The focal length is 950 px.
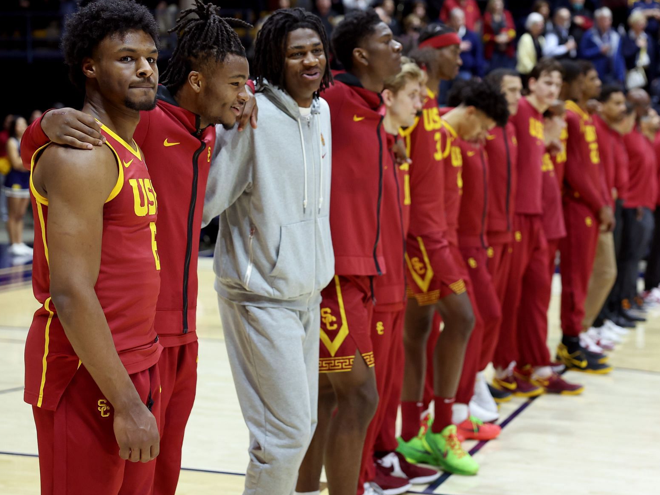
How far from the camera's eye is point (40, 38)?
17.2m

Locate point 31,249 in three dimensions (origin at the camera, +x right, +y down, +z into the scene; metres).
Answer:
(-4.43, 0.03, 14.32)

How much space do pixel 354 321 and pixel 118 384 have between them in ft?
4.78

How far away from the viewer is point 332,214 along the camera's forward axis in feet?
12.0

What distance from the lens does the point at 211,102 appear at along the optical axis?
2946 millimetres

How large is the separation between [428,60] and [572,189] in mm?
2495

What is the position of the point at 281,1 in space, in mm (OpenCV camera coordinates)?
(-807, -4075, 15760)

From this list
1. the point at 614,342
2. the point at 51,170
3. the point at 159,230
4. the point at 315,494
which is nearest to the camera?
the point at 51,170

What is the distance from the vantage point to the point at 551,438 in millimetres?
5337

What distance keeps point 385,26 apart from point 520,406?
3.09 m

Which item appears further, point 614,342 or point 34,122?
point 614,342

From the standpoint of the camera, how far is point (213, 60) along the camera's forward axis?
2935mm

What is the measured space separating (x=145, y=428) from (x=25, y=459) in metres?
2.78

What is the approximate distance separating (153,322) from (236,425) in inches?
119

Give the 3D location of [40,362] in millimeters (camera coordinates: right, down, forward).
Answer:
(-713, 284, 2374)

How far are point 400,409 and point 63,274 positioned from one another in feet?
13.5

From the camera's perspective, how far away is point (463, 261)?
533 centimetres

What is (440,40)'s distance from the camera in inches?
199

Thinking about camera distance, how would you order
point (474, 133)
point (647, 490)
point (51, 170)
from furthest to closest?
1. point (474, 133)
2. point (647, 490)
3. point (51, 170)

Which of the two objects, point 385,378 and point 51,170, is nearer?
point 51,170

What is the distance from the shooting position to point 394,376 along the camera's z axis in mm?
4393

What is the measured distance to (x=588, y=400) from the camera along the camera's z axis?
20.4 ft

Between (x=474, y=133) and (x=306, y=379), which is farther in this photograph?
(x=474, y=133)
